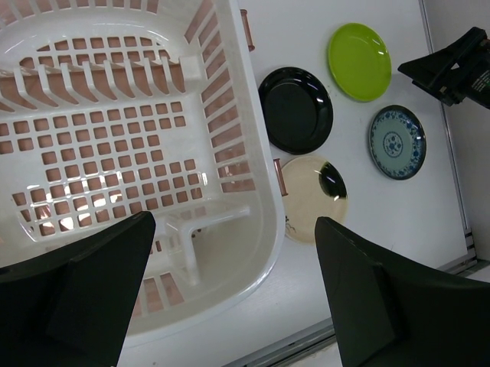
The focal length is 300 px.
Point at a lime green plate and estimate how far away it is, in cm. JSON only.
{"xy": [360, 61], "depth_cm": 58.2}
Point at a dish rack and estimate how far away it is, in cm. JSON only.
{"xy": [132, 114], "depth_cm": 41.8}
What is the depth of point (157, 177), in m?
0.424
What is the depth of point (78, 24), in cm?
39.4
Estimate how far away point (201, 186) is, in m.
0.448
